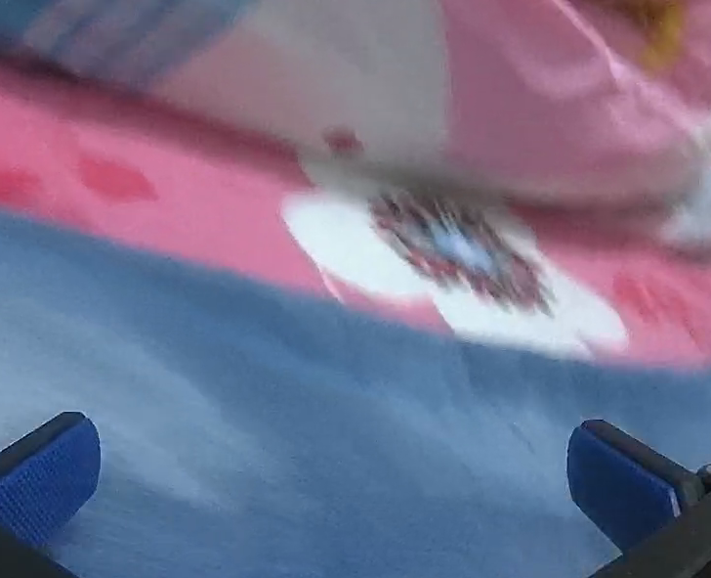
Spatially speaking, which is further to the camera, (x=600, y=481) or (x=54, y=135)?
(x=54, y=135)

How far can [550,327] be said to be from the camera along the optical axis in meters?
0.448

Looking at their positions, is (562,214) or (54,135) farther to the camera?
(562,214)

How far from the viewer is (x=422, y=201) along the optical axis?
0.526 m

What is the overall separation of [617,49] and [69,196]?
21.15 inches

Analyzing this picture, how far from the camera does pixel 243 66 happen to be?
0.416 meters

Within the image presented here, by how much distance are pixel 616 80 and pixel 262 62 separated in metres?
0.257

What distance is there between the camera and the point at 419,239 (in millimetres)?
475

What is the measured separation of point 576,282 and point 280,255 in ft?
0.826

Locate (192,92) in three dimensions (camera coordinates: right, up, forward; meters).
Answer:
(-0.099, 0.119, 0.429)

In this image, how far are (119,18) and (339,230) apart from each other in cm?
18.1

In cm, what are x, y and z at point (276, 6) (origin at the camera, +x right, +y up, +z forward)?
(-4.4, 16.0, 39.4)

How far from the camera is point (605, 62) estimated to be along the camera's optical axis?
0.475 meters

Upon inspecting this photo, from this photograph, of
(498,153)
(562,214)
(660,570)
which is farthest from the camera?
(562,214)

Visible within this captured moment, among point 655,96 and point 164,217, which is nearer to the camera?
point 164,217

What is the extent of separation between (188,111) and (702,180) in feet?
1.908

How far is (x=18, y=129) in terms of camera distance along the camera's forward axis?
370 mm

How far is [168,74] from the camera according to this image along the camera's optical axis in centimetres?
41.6

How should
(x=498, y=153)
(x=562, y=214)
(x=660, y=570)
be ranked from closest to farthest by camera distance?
(x=660, y=570) → (x=498, y=153) → (x=562, y=214)

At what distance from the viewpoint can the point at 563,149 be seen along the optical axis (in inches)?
19.88

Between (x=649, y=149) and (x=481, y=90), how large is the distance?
0.181 m

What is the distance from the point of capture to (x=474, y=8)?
41.9 cm

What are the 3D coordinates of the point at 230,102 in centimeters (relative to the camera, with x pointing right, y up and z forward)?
(-7.6, 11.4, 43.6)
